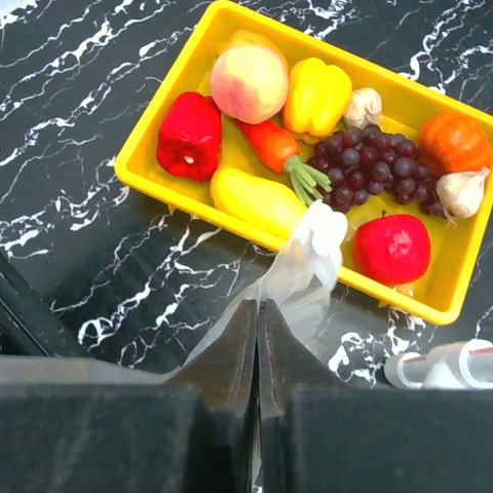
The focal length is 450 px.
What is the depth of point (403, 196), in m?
0.497
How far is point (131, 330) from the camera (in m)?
0.462
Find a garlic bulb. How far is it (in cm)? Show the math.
Pixel: (459, 187)
Endpoints: (461, 172), (469, 217)
Size in pixels = sqrt((469 - 461)**2 + (217 - 172)**2) = 46 px
Physical size ~ 4.6 cm
Depth = focal length * physical size / size in pixels = 450 * 4.6 / 46 = 45.0 cm
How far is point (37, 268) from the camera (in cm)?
46.9
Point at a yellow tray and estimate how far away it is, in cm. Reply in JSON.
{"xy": [414, 103], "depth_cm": 51.1}
